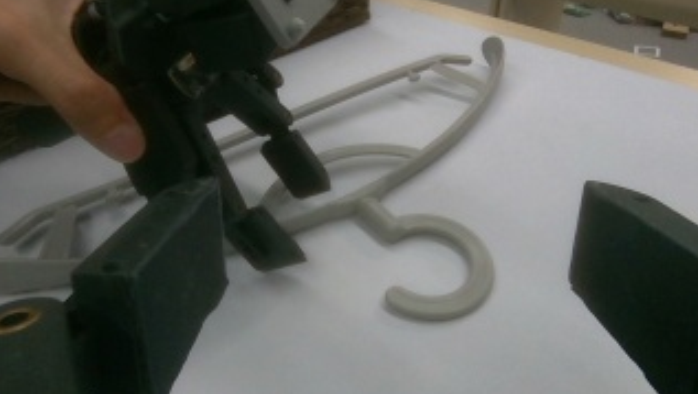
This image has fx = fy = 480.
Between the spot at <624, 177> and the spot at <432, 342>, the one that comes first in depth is the spot at <432, 342>.
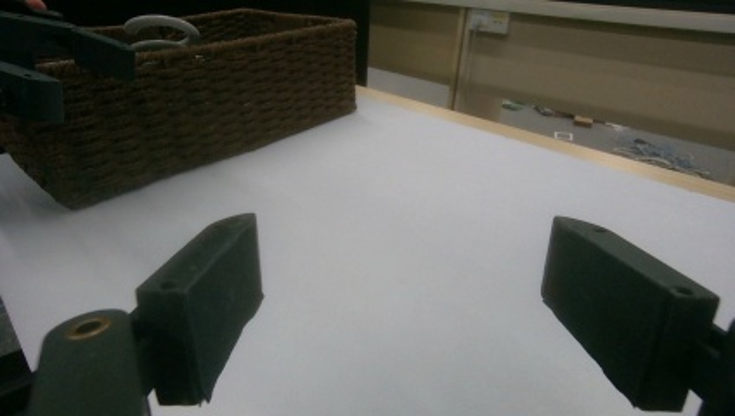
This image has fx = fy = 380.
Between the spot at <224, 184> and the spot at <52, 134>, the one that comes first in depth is the spot at <52, 134>.
